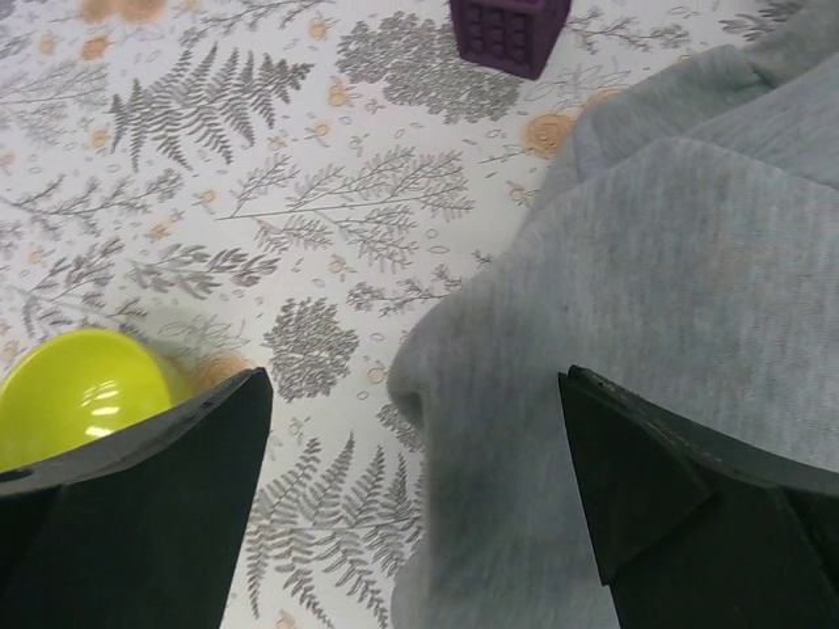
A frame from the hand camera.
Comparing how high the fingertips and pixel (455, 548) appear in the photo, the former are higher.
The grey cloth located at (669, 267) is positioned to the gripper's right.
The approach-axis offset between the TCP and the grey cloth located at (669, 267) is 1 inch.
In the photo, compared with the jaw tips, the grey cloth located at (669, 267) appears higher.
